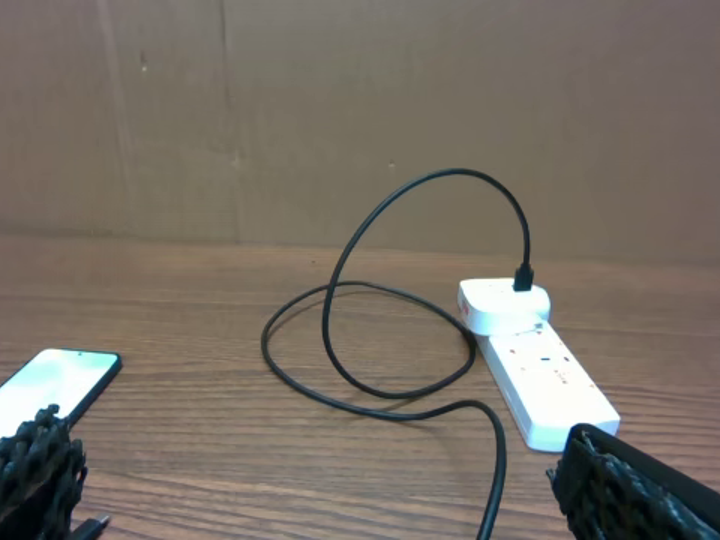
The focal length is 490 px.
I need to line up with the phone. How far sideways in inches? Left by 8.2 in.
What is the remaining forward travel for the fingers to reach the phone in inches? 9.4 in.
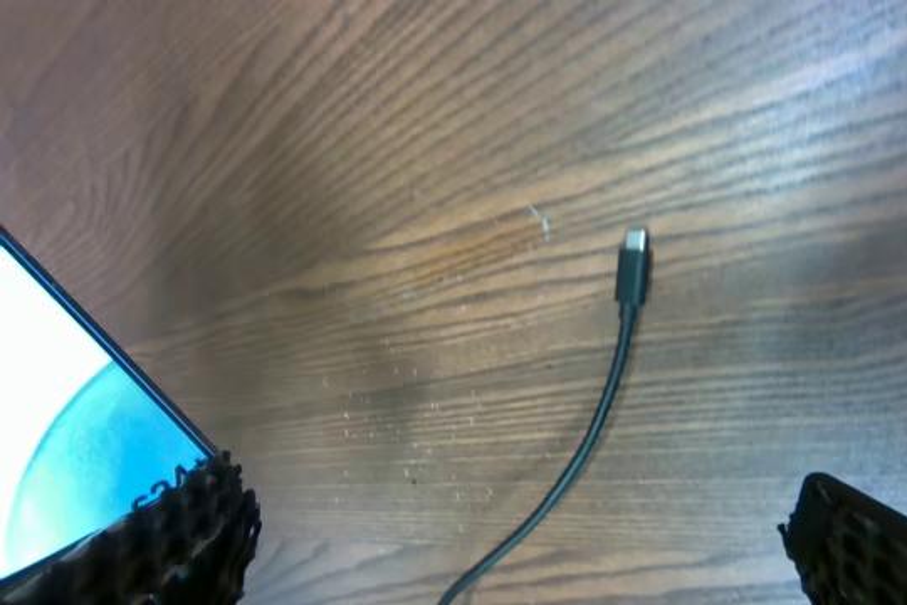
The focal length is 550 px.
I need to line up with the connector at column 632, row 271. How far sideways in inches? Right by 1.4 in.
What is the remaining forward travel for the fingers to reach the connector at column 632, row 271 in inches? 4.4 in.
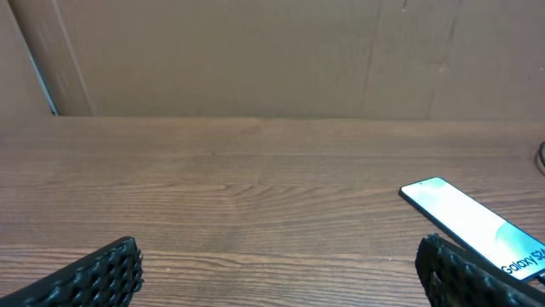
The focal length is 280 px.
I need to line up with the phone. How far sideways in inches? Right by 9.3 in.
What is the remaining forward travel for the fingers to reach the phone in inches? 6.9 in.
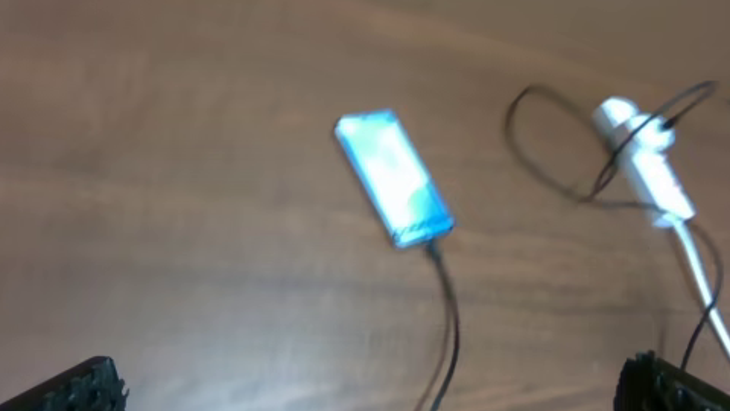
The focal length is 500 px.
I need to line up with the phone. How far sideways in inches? Right by 1.1 in.
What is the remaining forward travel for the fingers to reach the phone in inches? 16.7 in.
